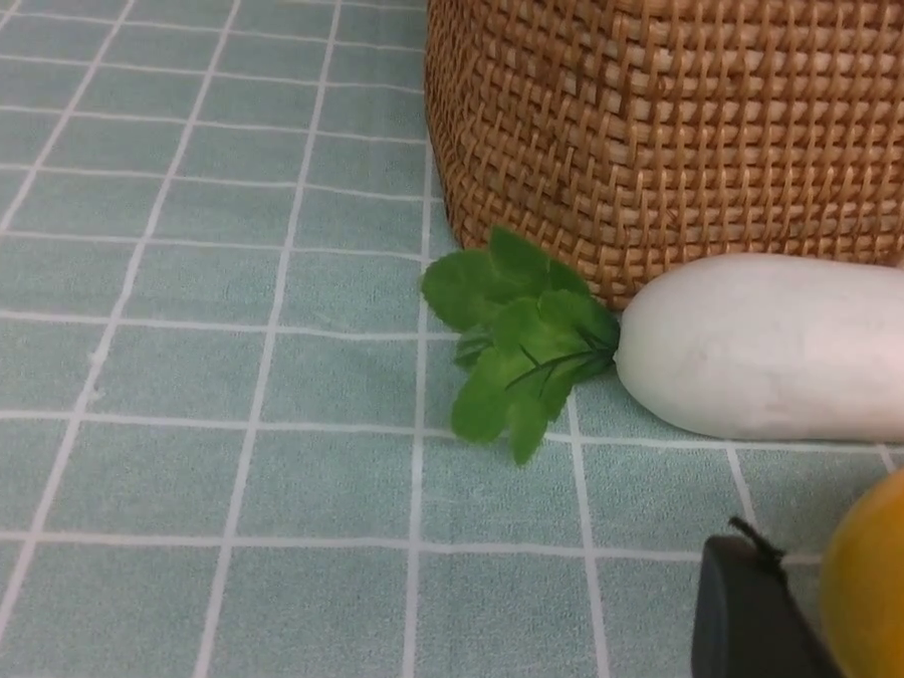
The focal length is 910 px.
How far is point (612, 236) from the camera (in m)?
0.29
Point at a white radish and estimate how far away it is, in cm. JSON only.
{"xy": [787, 348], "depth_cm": 24.6}
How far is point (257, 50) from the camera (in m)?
0.42
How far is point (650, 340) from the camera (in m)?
0.26
